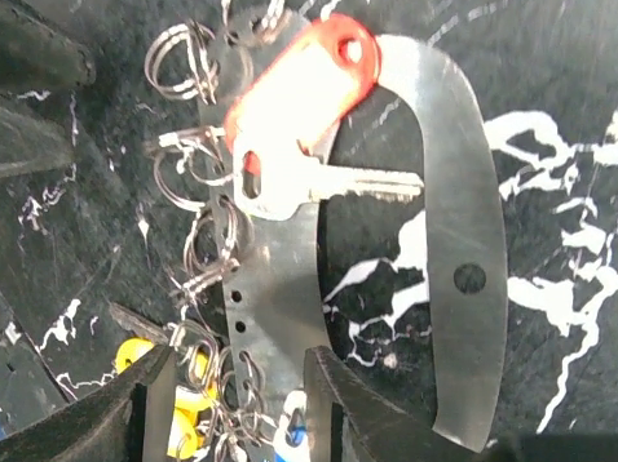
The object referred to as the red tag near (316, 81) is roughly 3.7cm long.
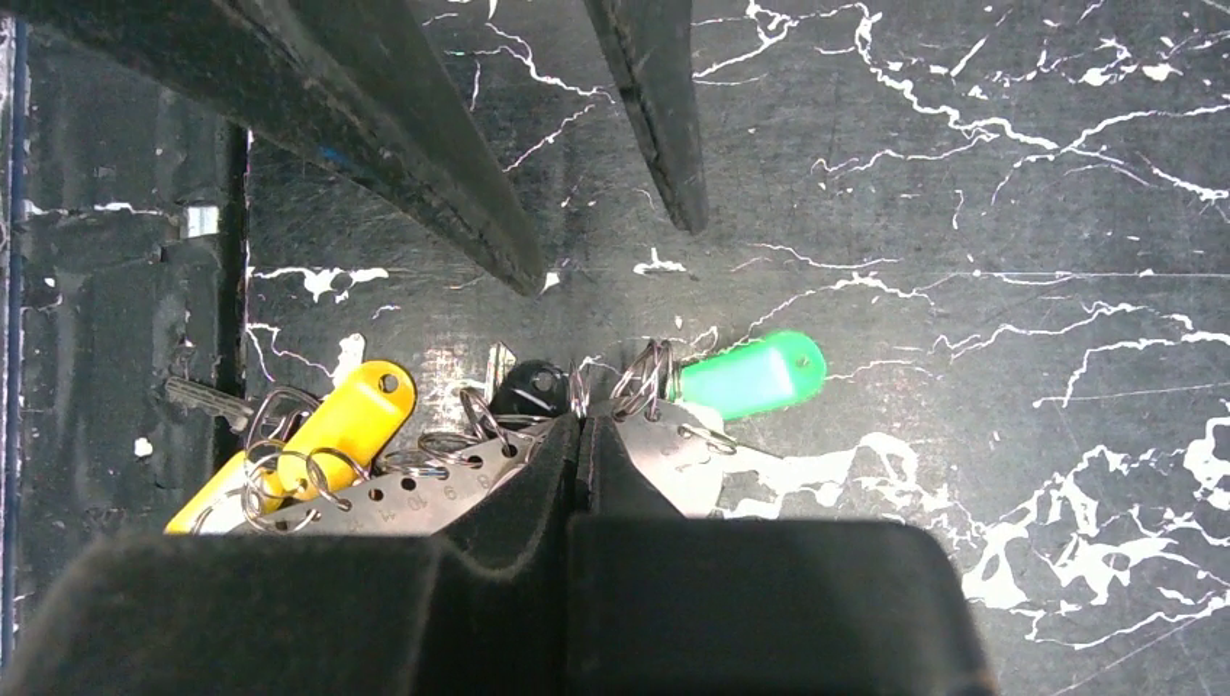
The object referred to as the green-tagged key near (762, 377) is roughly 4.0cm long.
